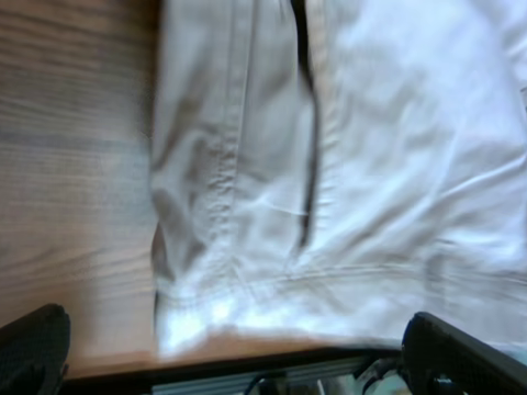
* **L/R of the beige garment at (437, 235) w.r.t. gripper:** right
* **distance from camera to the beige garment at (437, 235):** 31.0 cm
